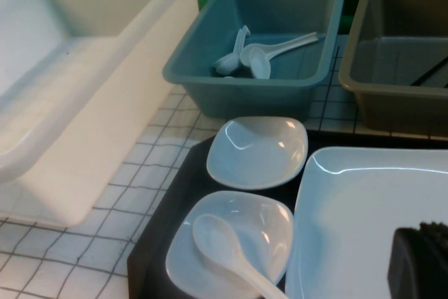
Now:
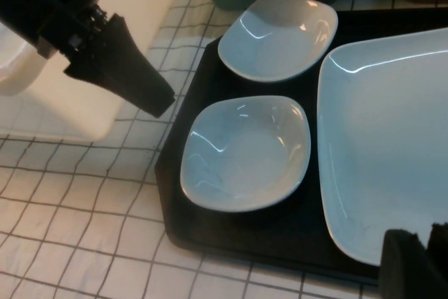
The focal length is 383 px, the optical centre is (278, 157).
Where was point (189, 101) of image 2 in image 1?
[170, 196]
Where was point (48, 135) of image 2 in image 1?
[23, 217]
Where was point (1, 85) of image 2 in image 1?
out of view
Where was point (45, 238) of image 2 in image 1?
out of view
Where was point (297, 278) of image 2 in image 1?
out of view
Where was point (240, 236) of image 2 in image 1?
out of view
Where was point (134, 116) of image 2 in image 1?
[112, 206]
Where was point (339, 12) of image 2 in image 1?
[308, 130]
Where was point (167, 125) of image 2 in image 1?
[143, 217]
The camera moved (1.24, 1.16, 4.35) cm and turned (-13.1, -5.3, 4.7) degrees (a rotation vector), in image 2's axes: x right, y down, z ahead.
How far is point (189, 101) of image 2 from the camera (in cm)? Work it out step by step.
Match in image 1: (170, 196)
Lens distortion: small
Corrected for the turn = (170, 196) rotated by (13.1, 5.3, -4.7) degrees = (207, 115)
Shift in x = 207 − 189 = 18 px
Pixels from centre = 207 − 278 = -71 px
Depth = (focal length × move right − pixels from centre × move ahead) ÷ shift = (383 × 1.24 − (-71) × 4.35) ÷ 18 = (474.92 − (-308.85)) ÷ 18 = 783.77 ÷ 18 = 43.5 cm
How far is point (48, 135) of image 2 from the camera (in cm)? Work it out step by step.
Match in image 1: (23, 217)
Lens distortion: small
Corrected for the turn = (23, 217) rotated by (13.1, 5.3, -4.7) degrees = (76, 146)
Shift in x = 76 − 48 = 28 px
Pixels from centre = 76 − 278 = -202 px
Depth = (focal length × move right − pixels from centre × move ahead) ÷ shift = (383 × 1.24 − (-202) × 4.35) ÷ 28 = (474.92 − (-878.7)) ÷ 28 = 1353.62 ÷ 28 = 48.3 cm
